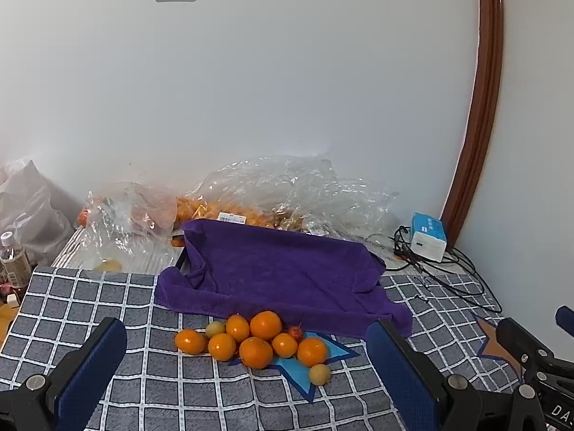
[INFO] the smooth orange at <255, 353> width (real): 41 mm
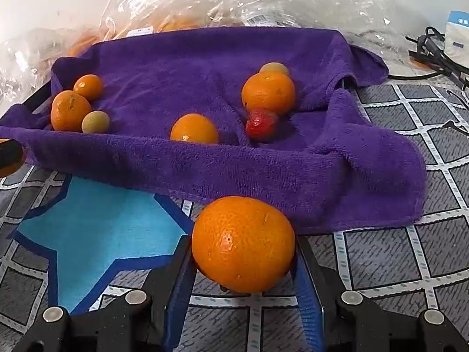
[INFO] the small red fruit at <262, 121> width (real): 19 mm
